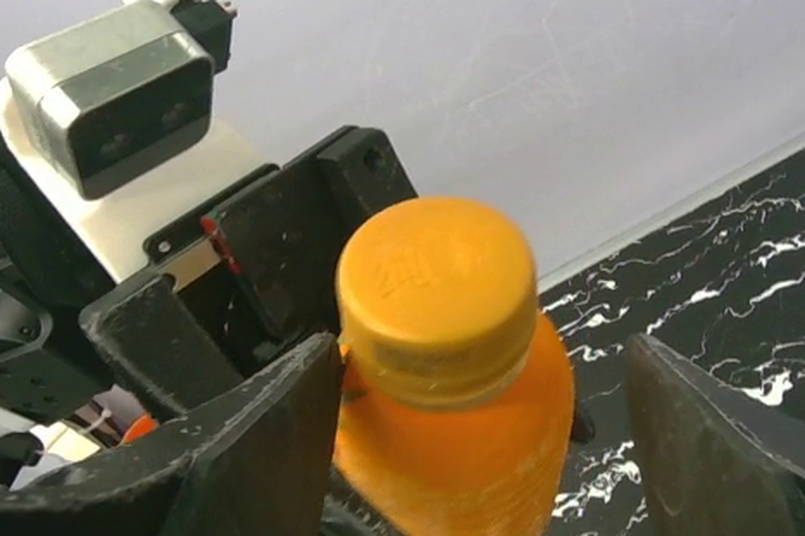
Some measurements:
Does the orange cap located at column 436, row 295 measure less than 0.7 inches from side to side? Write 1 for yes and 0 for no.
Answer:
0
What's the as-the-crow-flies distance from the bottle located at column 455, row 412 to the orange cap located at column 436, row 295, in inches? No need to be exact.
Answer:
1 inch.
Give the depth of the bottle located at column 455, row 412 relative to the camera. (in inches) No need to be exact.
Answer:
6 inches.
